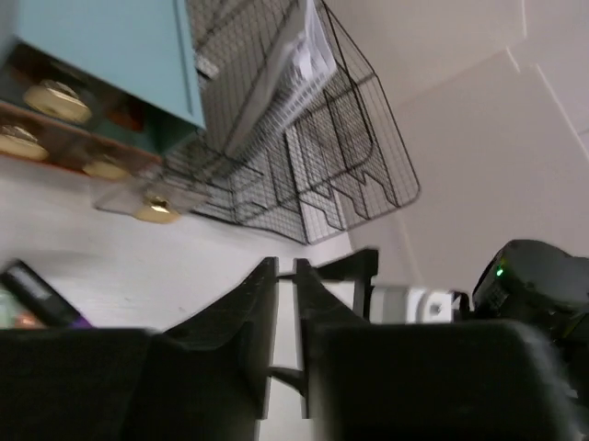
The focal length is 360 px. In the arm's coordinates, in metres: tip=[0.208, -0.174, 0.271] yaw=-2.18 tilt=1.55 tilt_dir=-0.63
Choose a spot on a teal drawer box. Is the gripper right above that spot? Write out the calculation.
Teal drawer box: at (101, 66)
Where the gripper would land: (4, 373)
Gap right in the picture ≈ -0.073 m (measured in the arm's xy plane; from this camera angle, the point appears right of the landing spot)
Gap up in the picture ≈ 0.188 m
Picture right, in the arm's axes = (cos(yaw), sin(yaw)) = (cos(-2.18), sin(-2.18)) = (-0.572, -0.820)
Picture up, in the arm's axes = (-sin(yaw), cos(yaw)) = (0.820, -0.572)
Move = gap right × picture right + gap up × picture up = -0.073 × (-0.572, -0.820) + 0.188 × (0.820, -0.572) = (0.196, -0.048) m
Target = tip + move = (0.208, -0.174) + (0.196, -0.048) = (0.404, -0.222) m
Length of the move = √(0.196² + (-0.048)²) = 0.202 m
Lined up (within 0.02 m)? 0.202 ≥ 0.02, so no
